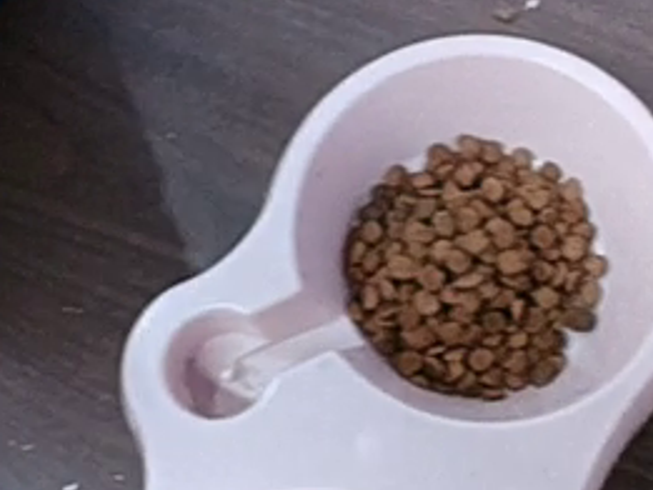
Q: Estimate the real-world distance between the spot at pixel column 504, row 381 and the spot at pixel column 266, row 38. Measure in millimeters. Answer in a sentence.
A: The actual distance between the spot at pixel column 504, row 381 and the spot at pixel column 266, row 38 is close to 171 millimeters.
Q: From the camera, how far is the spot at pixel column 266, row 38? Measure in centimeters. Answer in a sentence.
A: The estimated depth of the spot at pixel column 266, row 38 from the camera is 35.0 centimeters.
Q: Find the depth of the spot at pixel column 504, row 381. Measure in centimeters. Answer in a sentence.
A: Relative to the camera, the spot at pixel column 504, row 381 sits at a depth of 28.0 centimeters.
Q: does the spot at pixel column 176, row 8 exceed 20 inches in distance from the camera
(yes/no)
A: No.
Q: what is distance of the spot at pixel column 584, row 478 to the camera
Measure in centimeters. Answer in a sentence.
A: From the lens, the spot at pixel column 584, row 478 is about 23.1 centimeters away.
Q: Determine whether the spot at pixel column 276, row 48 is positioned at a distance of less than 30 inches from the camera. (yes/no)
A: Yes.
